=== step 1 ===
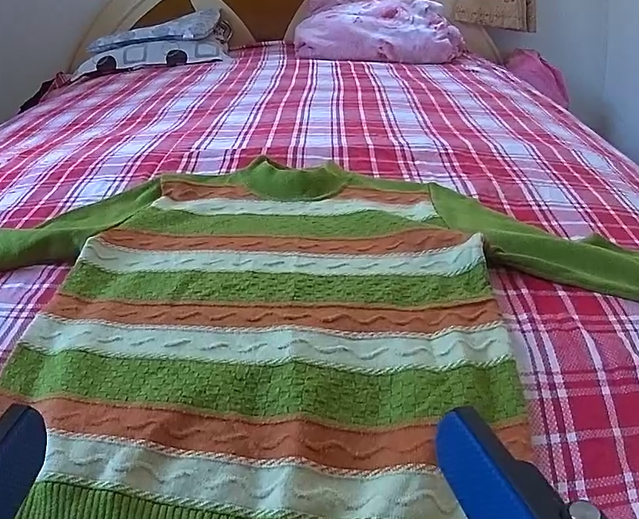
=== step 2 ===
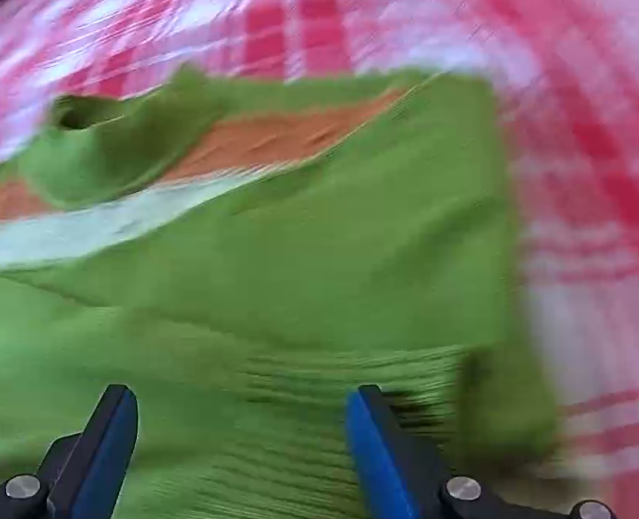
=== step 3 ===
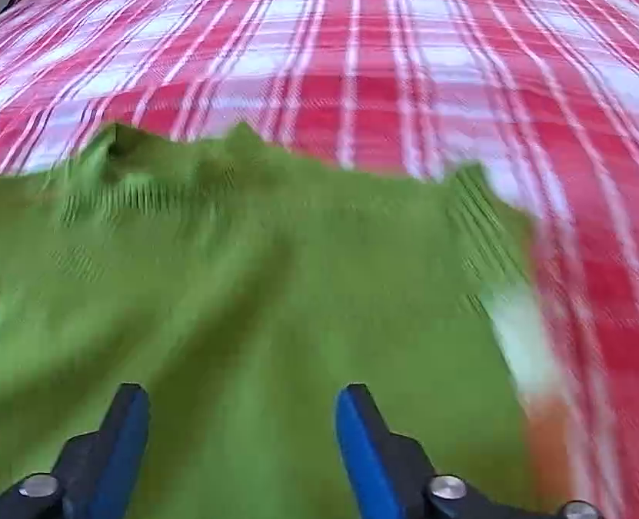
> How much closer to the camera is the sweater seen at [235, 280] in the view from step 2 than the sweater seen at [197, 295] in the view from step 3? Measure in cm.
3.4cm
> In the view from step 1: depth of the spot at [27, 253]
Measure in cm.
approximately 45.2cm
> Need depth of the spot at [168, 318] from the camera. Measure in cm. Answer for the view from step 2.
approximately 16.1cm
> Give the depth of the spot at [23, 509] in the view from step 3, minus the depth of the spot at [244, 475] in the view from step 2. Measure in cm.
-6.3cm
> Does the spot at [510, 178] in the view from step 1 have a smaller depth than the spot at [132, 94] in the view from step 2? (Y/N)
N
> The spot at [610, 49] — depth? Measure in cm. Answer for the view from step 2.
approximately 22.2cm
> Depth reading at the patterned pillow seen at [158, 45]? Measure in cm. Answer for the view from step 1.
approximately 151.6cm
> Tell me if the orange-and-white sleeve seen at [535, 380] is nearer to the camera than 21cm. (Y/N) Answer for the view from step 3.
Y
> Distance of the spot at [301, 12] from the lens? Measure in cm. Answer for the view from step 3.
approximately 45.9cm
